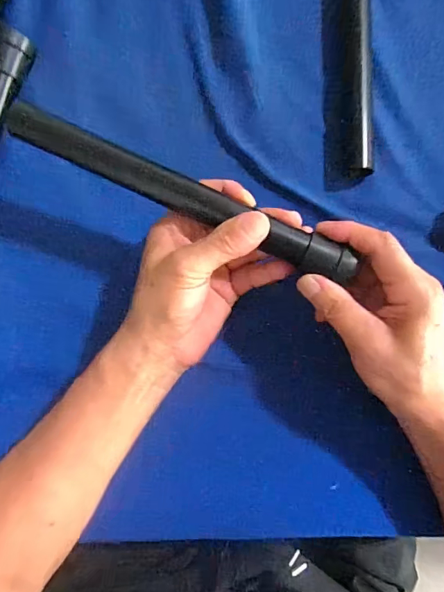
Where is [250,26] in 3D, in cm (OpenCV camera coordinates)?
(2.5, -22.5, 37.6)

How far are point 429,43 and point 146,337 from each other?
341mm

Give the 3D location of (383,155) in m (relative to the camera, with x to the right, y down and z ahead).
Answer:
(0.136, -0.117, 0.369)

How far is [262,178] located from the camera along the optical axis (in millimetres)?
373

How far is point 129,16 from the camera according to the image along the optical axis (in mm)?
390

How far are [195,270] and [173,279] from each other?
1.5 cm

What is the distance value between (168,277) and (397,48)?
0.925 ft

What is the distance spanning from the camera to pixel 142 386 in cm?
30.7

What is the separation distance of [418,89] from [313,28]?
0.337 ft

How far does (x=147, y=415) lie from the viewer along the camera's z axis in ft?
1.06

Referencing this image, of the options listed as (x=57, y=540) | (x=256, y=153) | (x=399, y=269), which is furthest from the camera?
(x=256, y=153)

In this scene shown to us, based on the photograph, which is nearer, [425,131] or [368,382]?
[368,382]

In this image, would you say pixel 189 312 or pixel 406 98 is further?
pixel 406 98

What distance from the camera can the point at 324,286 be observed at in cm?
29.2

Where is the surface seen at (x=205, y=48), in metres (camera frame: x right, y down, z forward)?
(-0.013, -0.210, 0.383)

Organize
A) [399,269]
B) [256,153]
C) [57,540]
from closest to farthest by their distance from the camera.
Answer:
[399,269] → [57,540] → [256,153]

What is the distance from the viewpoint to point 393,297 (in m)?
0.28

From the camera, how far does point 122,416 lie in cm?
30.7

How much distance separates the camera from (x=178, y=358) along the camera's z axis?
1.022ft

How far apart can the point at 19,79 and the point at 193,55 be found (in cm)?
14.5

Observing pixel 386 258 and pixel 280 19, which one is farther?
pixel 280 19

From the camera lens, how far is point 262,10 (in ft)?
1.24

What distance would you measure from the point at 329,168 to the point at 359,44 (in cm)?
10.0
